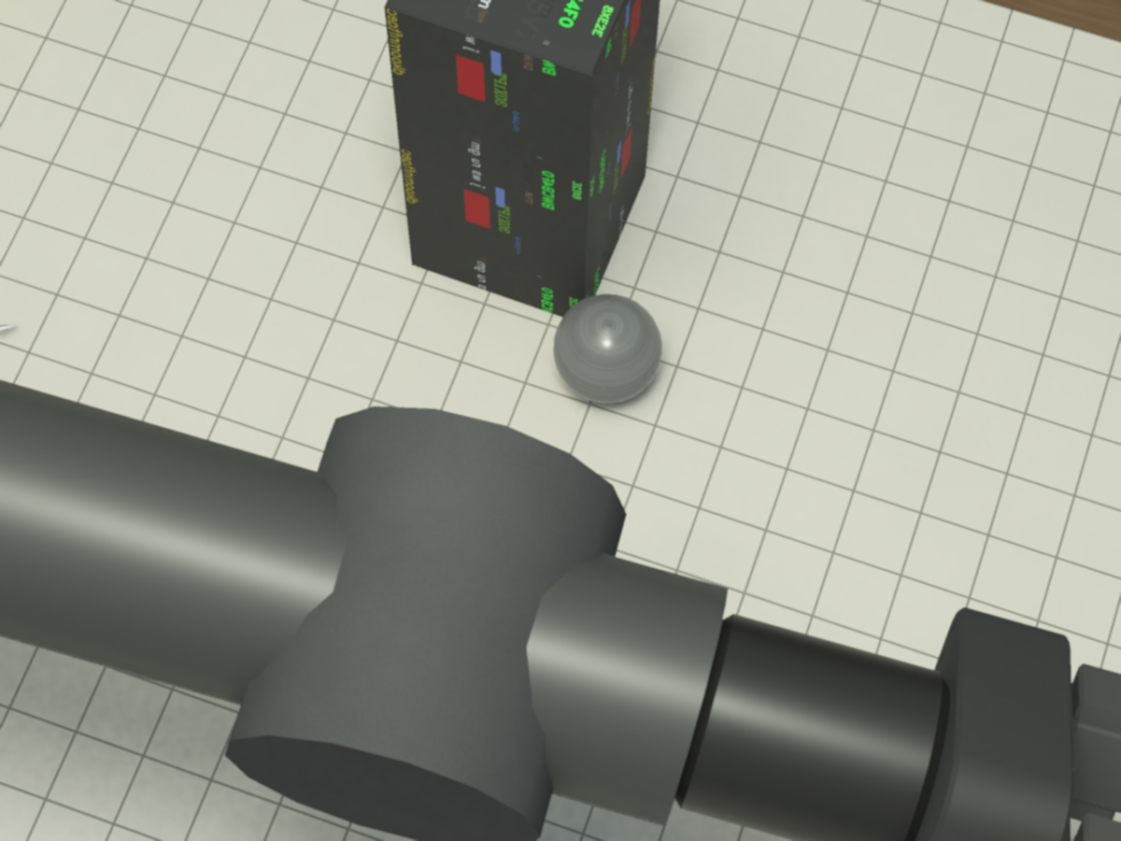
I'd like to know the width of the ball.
3.9 cm
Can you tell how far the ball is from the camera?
84.4 cm
